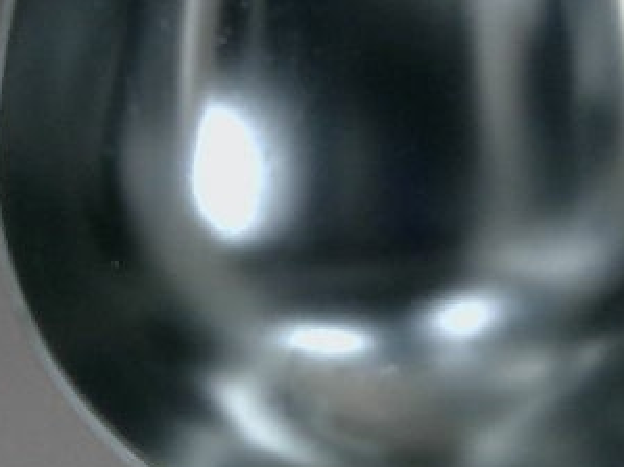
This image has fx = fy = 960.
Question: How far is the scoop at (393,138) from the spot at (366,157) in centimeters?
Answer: 0.5 cm

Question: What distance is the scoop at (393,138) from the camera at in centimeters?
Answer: 13.9 cm

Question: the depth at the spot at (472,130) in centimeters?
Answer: 13.9 cm

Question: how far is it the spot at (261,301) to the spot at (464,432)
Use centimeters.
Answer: 3.3 cm

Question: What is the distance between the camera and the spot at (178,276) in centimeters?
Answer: 13.6 cm

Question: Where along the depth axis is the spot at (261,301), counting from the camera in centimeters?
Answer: 13.5 cm

